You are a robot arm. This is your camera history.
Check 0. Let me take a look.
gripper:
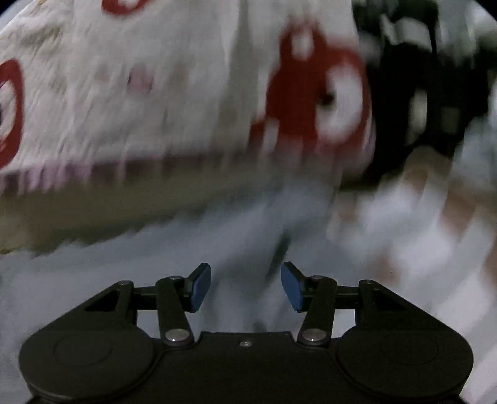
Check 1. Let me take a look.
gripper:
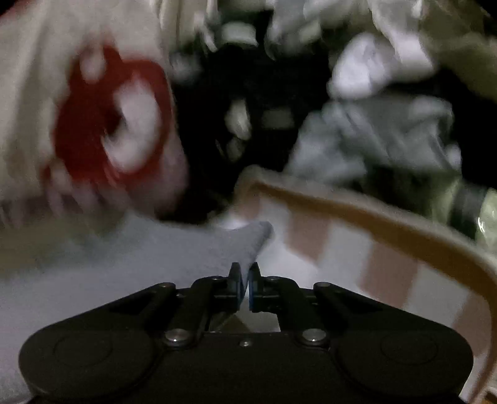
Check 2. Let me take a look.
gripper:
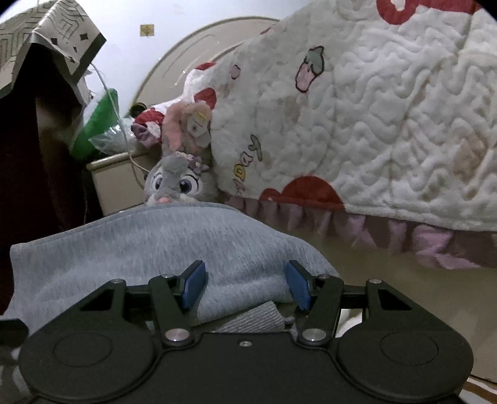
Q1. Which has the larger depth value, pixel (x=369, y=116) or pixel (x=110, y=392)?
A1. pixel (x=369, y=116)

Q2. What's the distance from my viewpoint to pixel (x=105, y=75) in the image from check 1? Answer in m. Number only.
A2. 0.215

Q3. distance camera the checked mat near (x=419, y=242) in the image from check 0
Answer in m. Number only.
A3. 0.304

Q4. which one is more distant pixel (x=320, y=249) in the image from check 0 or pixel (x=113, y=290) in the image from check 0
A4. pixel (x=320, y=249) in the image from check 0

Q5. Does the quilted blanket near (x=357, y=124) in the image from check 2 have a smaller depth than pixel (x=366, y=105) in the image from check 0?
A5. yes

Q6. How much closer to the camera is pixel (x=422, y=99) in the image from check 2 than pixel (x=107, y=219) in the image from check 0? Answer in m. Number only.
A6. 0.255

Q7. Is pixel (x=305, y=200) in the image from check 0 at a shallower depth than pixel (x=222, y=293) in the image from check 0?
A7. no

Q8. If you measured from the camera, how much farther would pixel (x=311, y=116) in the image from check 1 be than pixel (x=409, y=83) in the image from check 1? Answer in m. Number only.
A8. 0.118

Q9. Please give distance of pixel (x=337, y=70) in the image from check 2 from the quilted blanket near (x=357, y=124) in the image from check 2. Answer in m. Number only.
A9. 0.084

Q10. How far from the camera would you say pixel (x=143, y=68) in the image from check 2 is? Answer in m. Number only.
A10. 0.834

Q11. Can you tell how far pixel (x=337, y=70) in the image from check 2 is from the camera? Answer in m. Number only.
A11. 0.243

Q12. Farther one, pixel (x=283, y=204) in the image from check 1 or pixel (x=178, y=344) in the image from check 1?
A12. pixel (x=283, y=204) in the image from check 1

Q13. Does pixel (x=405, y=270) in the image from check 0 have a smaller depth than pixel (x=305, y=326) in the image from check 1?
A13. no

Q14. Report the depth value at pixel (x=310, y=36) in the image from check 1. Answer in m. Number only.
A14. 0.253

